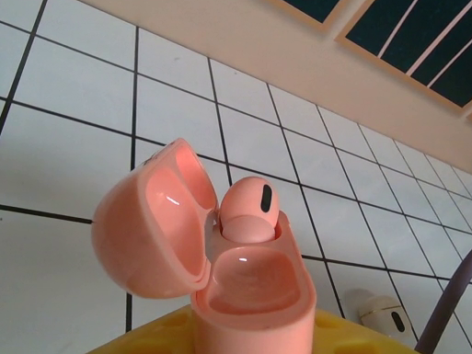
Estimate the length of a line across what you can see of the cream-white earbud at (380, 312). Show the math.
Real size ≈ 5.3 cm
Edges: (360, 303), (411, 326)
Size in pixels = √((411 − 360)² + (326 − 303)²) = 56 px
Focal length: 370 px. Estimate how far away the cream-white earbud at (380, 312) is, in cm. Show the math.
Distance from the camera = focal length × real size ÷ size in pixels = 370 × 5.3 ÷ 56 = 35.0 cm
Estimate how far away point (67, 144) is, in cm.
28.9
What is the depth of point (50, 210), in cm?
24.9
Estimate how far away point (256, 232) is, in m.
0.081
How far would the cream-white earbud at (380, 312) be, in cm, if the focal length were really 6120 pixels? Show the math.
Distance from the camera = focal length × real size ÷ size in pixels = 6120 × 5.3 ÷ 56 = 579.2 cm
